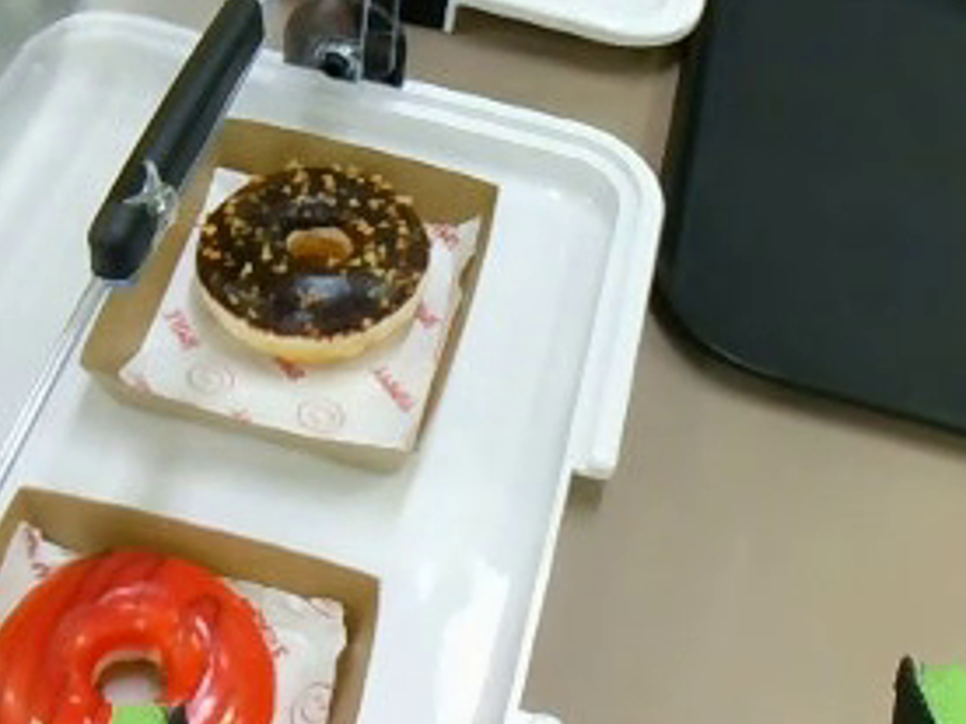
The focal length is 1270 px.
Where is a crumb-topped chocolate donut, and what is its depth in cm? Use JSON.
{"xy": [313, 253], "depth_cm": 50.4}
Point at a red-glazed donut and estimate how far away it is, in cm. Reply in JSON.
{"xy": [110, 610], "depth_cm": 38.8}
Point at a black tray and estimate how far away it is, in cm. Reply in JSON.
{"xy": [904, 166], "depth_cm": 62.6}
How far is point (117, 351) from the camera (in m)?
0.48
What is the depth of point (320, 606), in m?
0.42
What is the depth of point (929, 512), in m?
0.50
